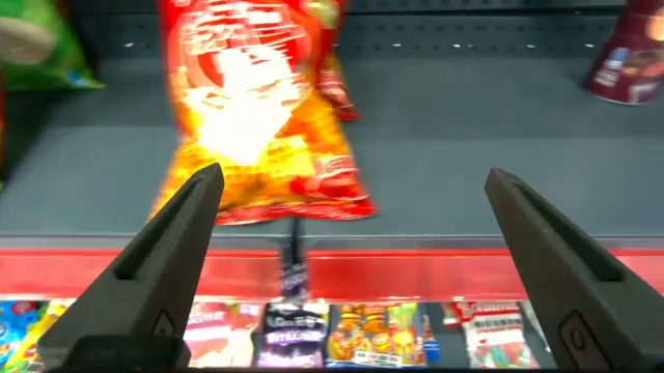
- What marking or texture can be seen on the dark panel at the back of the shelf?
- The dark back panel is marked with rows of small holes.
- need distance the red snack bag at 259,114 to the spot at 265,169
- 1.1 inches.
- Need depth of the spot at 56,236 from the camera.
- 8.0 inches.
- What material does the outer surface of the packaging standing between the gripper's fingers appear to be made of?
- Glossy plastic film
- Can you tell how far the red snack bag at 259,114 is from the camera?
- 7.1 inches.
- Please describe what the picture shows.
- The picture shows two dark gripper fingers in front of a grey shelf with a red front edge, holding a shiny red and orange bag and a few other items, with a row of colourful packets below.
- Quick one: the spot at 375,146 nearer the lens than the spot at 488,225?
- No.
